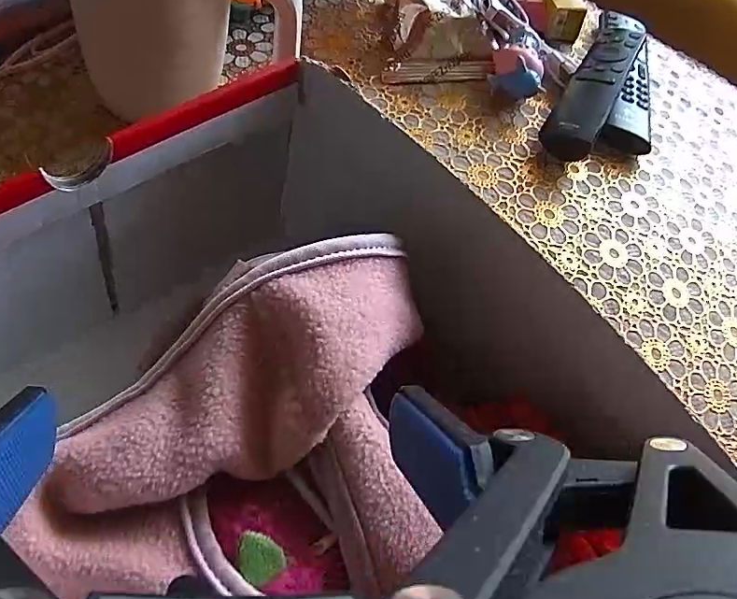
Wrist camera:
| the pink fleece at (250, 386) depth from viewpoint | 212 mm |
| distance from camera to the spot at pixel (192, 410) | 203 mm |
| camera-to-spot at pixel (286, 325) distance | 216 mm |
